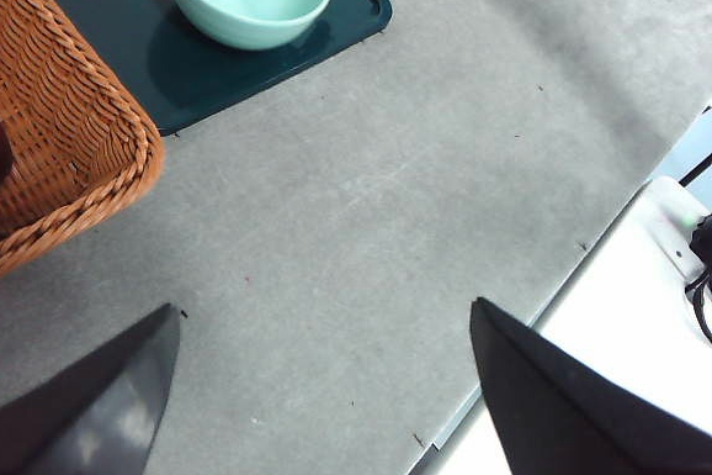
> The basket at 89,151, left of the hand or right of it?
left
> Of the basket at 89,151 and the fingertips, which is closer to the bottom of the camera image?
the fingertips
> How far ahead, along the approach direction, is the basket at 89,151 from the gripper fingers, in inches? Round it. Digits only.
8
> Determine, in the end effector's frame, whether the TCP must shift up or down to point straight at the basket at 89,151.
down
